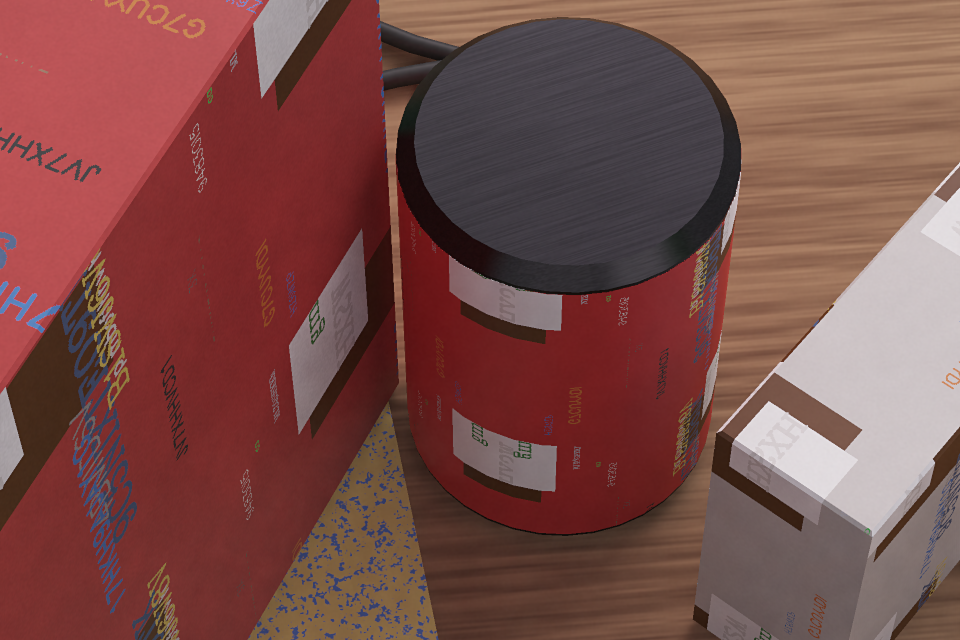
Q: distance from camera to the point at column 351, row 293?
A: Roughly 62.5 cm from the viewpoint.
Q: Give the depth of the can @ column 564, row 270 relative to the camera.
A: Around 57.6 cm.
Q: Is it the case that the point at column 117, row 474 lies farther from the camera than the point at column 509, row 574? Yes or no?
A: no
Q: Estimate how far from the lens the point at column 72, row 421 is.
A: I'd say 49.8 cm.
Q: Depth to the point at column 46, row 364, please.
A: I'd say 47.8 cm.
Q: Guess how far the point at column 179, row 562 is from the lens.
A: It's 58.3 cm away.
